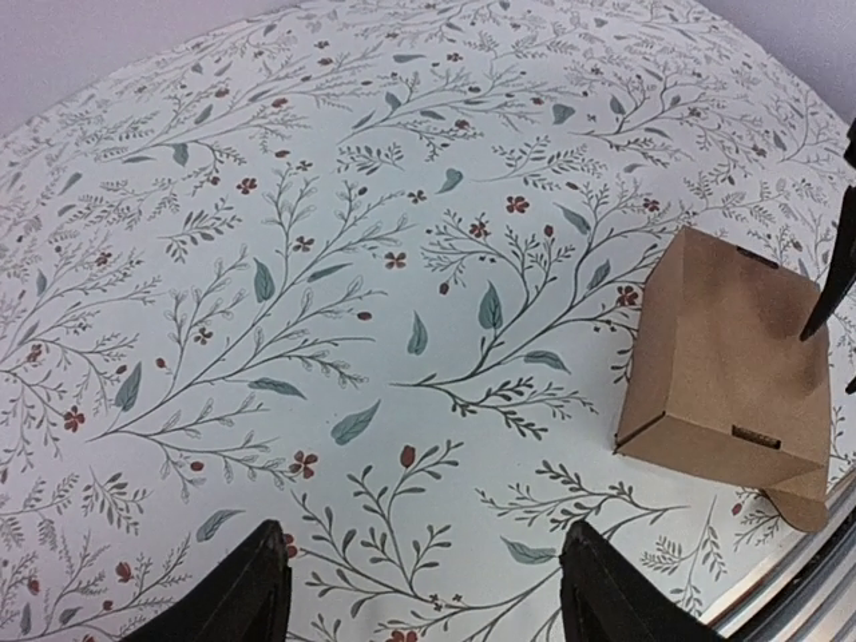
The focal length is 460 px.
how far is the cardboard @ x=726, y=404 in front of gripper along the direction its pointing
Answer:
0.075 m.
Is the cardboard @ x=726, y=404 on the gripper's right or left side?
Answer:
Right.
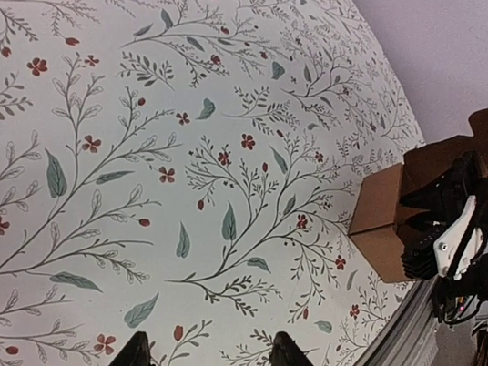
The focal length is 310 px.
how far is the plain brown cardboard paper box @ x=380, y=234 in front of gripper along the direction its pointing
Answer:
0.196 m.
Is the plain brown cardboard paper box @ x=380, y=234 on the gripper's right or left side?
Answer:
Right.
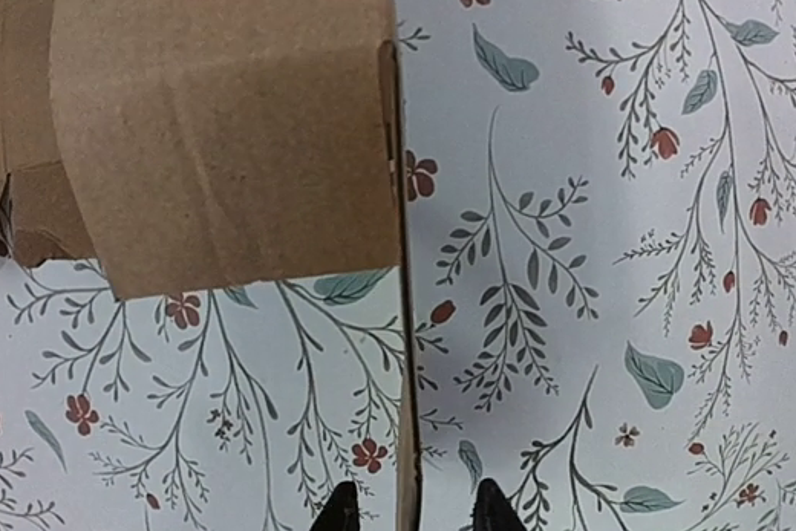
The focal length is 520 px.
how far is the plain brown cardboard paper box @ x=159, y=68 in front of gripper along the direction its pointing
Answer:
0.013 m.
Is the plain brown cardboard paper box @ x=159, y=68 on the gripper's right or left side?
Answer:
Left.
